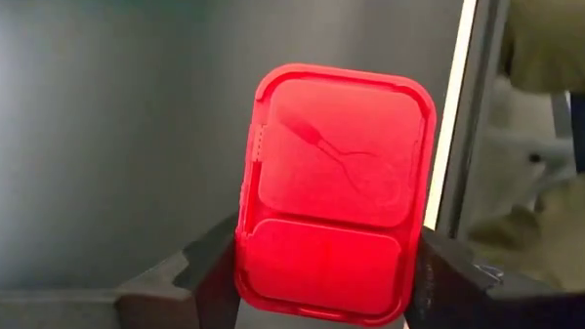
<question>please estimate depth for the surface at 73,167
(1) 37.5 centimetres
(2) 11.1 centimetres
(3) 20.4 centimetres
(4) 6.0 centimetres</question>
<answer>(3)</answer>
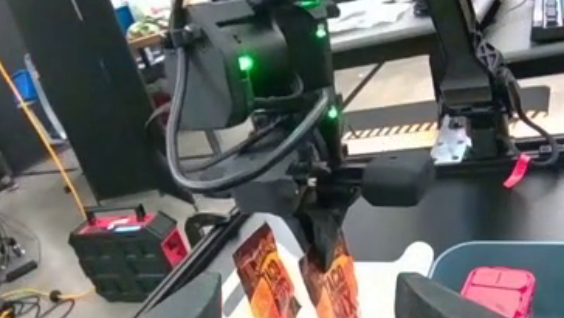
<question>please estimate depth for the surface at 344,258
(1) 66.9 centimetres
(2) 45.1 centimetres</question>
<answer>(2)</answer>
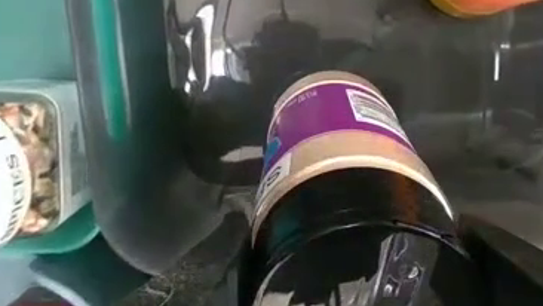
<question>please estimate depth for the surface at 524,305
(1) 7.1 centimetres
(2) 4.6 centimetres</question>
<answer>(1)</answer>
